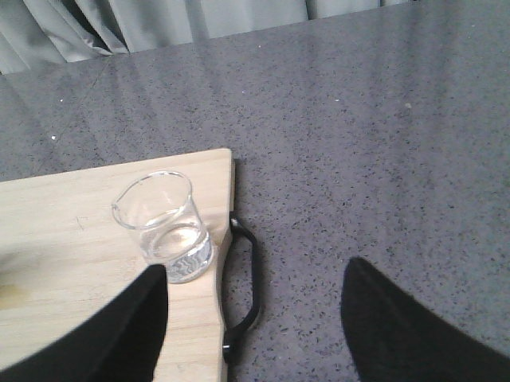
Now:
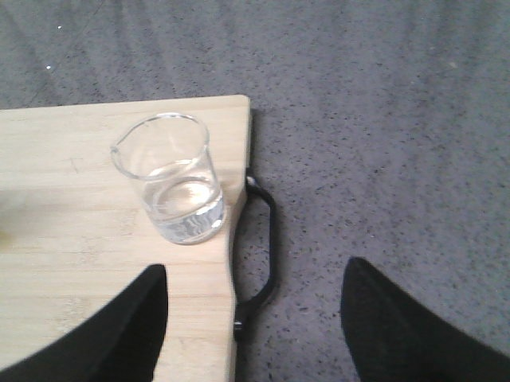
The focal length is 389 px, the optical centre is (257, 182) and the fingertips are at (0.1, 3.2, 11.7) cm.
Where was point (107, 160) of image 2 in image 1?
[109, 216]
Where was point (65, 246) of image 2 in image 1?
[75, 295]
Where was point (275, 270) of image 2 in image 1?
[259, 299]
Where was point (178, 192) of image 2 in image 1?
[171, 238]
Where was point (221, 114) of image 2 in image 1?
[207, 167]
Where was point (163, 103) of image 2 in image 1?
[156, 161]
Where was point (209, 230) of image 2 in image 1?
[199, 268]
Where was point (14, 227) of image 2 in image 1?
[29, 283]
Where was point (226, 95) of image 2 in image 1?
[212, 148]
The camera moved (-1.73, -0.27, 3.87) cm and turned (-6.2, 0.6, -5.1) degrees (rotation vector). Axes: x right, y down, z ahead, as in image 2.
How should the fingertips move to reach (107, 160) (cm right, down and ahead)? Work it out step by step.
Same point in image 1: (109, 216)
Lens distortion: small
Without the rotation = (109, 216) rotated by (6.2, -0.6, 5.1) degrees = (104, 160)
Shift in x = 104 - 107 = -3 px, too small to triangulate
Depth by eye ≈ 28.3 cm
Right of the camera = (x - centre x) * depth / focal length = (107 - 257) * 28.3 / 389 = -10.9 cm
Down from the camera = (y - centre y) * depth / focal length = (160 - 182) * 28.3 / 389 = -1.6 cm
Offset = (right, down, depth) - fingertips = (-10.9, -1.6, 28.3) - (0.1, 3.2, 11.7) = (-11.0, -4.8, 16.6) cm
Between the fingers? no
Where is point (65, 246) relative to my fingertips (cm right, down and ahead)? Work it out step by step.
Same point in image 1: (75, 295)
Lens distortion: small, but there's too little parallax to triangulate reliably
Depth by eye ≈ 23.3 cm
Right of the camera = (x - centre x) * depth / focal length = (65 - 257) * 23.3 / 389 = -11.5 cm
Down from the camera = (y - centre y) * depth / focal length = (246 - 182) * 23.3 / 389 = 3.8 cm
Offset = (right, down, depth) - fingertips = (-11.5, 3.8, 23.3) - (0.1, 3.2, 11.7) = (-11.6, 0.6, 11.6) cm
Between the fingers? no
